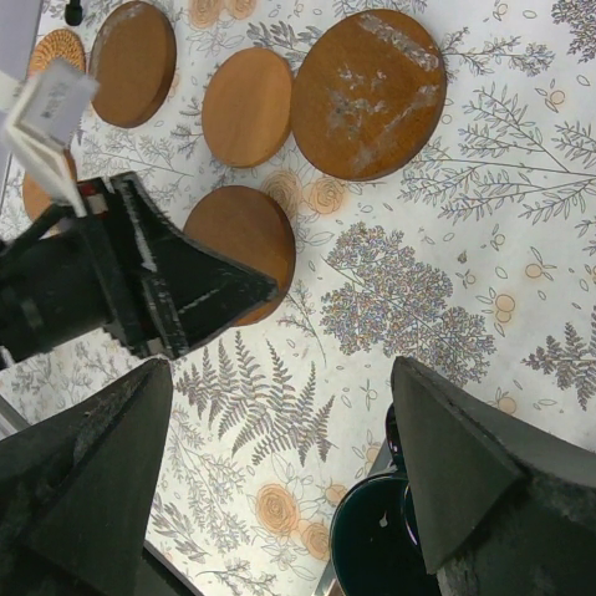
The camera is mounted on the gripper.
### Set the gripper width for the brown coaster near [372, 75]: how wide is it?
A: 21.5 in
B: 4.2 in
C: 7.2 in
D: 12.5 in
B

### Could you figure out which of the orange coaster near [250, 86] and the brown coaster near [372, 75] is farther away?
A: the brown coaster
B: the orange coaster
B

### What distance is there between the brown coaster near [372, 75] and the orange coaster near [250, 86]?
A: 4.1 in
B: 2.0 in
A

